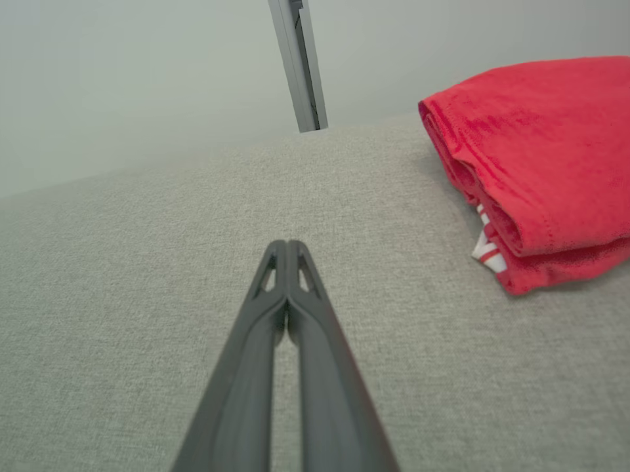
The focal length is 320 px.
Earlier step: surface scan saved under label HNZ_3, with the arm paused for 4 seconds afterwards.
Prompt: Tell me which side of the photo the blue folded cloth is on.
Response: The folded cloth is red rather than blue, and it is on the right side of the photo.

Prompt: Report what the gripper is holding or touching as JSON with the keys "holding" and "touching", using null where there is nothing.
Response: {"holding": null, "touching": null}

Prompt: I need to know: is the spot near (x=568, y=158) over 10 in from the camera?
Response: no

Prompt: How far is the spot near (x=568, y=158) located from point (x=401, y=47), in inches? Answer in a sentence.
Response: Going straight from the spot near (x=568, y=158) to point (x=401, y=47) covers 20.6 in.

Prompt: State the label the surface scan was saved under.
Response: The surface scan was saved under the label HNZ_3.

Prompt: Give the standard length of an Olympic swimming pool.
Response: 50 metres

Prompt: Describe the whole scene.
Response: A grey gripper with its fingers together reaches up from the bottom of the view over a plain, light grey-beige textured surface. A bundle of folded fabric with a bit of striped material showing beneath it lies at the right. A metallic grey post or bar is visible at the top, against a pale background.

